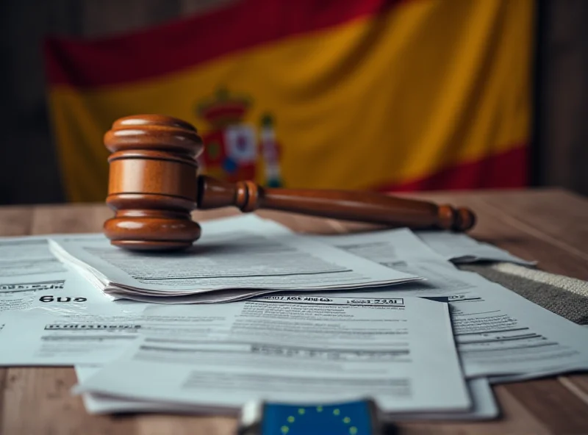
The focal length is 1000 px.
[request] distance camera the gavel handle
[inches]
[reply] 30.1 inches
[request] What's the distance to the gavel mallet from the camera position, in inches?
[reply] 27.2 inches
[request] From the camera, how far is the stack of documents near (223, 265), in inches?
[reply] 26.0 inches
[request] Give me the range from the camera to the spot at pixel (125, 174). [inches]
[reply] 27.1 inches
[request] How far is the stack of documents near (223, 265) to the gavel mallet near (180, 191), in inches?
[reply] 2.7 inches
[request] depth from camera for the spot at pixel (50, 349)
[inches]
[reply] 20.8 inches
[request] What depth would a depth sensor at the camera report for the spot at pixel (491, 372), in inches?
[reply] 19.9 inches
